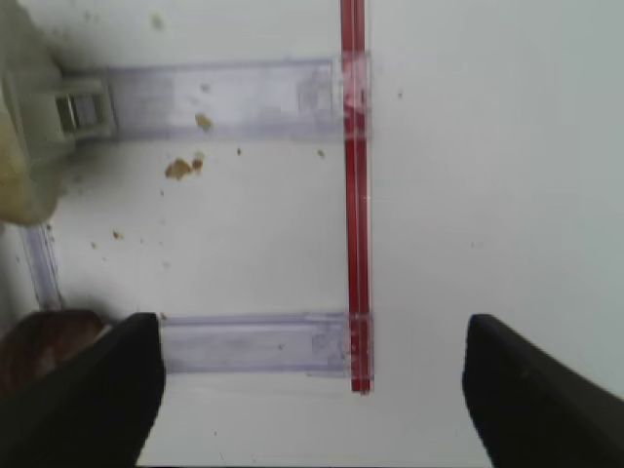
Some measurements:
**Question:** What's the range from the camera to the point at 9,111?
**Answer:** 5.8 inches

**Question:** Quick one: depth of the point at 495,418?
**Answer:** 4.0 inches

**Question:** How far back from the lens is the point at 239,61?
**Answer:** 8.3 inches

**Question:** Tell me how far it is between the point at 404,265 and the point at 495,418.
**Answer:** 5.4 inches

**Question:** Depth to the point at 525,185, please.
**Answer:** 8.8 inches

